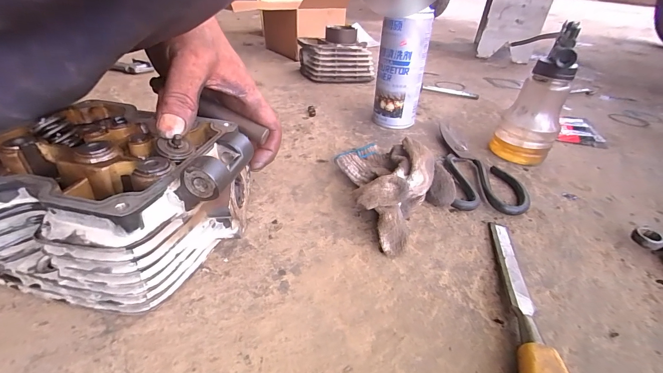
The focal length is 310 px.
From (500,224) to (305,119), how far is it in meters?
0.314

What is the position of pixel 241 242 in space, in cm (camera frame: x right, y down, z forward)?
(-7.6, 4.7, 26.5)

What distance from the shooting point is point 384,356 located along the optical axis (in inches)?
7.69

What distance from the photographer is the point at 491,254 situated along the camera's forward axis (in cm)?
27.3

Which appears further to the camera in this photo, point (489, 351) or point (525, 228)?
point (525, 228)

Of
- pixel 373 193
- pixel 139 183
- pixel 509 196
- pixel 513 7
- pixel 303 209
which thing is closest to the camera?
pixel 139 183

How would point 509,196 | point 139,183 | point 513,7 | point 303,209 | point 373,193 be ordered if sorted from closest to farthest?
point 139,183 → point 373,193 → point 303,209 → point 509,196 → point 513,7

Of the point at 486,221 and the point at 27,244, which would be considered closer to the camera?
the point at 27,244

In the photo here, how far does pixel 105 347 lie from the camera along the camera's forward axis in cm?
18.8

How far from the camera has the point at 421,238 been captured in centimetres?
28.5

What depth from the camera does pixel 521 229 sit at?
12.12 inches

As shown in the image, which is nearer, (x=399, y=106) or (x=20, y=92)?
(x=20, y=92)

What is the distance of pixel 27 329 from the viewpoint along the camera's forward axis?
194 mm

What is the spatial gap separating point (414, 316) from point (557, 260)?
0.505 ft

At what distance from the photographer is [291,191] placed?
33.0cm

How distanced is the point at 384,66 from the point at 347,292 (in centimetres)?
32.7

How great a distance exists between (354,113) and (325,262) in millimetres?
331

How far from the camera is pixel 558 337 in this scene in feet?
0.701

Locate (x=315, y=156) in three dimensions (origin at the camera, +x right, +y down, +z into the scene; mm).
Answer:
(-20, -37, 393)

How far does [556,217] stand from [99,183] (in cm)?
41.1

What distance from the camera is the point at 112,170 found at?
211 millimetres

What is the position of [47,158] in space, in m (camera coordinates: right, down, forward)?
(-0.205, -0.021, 0.227)

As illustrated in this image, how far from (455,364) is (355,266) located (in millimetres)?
94
